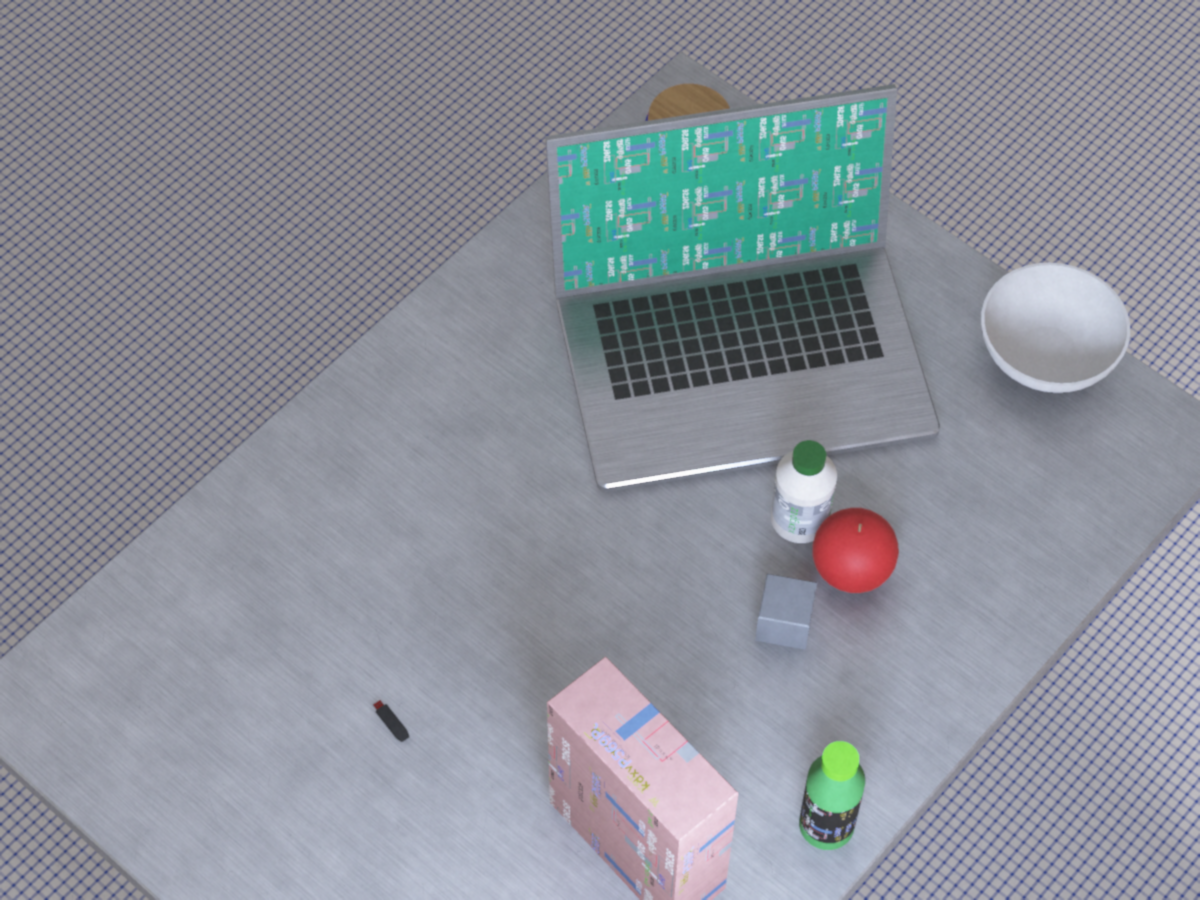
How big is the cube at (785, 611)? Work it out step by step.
Physical size ≈ 6.0 cm
Opposite edges: (780, 644), (792, 578)
Size in pixels = √((792 − 780)² + (644 − 578)²) = 67 px
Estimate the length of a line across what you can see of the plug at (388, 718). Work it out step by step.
Physical size ≈ 4.3 cm
Opposite edges: (376, 702), (405, 738)
Size in pixels = √((405 − 376)² + (738 − 702)²) = 46 px
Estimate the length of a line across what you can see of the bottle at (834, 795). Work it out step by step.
Physical size ≈ 4.7 cm
Opposite edges: (804, 790), (860, 801)
Size in pixels = √((860 − 804)² + (801 − 790)²) = 57 px
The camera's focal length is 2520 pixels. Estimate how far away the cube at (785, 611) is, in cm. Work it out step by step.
Depth = focal length × physical size ÷ size in pixels = 2520 × 6.0 ÷ 67 = 225.7 cm
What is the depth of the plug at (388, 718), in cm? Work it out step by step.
Depth = focal length × physical size ÷ size in pixels = 2520 × 4.3 ÷ 46 = 235.6 cm
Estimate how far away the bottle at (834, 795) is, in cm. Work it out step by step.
Depth = focal length × physical size ÷ size in pixels = 2520 × 4.7 ÷ 57 = 207.8 cm
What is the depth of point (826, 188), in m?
2.405
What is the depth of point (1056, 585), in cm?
229.8
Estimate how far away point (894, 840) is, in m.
2.175
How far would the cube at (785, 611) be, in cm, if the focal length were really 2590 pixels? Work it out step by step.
Depth = focal length × physical size ÷ size in pixels = 2590 × 6.0 ÷ 67 = 231.9 cm
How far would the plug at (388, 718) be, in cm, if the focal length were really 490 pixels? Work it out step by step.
Depth = focal length × physical size ÷ size in pixels = 490 × 4.3 ÷ 46 = 45.8 cm
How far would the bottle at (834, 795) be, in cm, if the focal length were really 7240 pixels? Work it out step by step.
Depth = focal length × physical size ÷ size in pixels = 7240 × 4.7 ÷ 57 = 597.0 cm
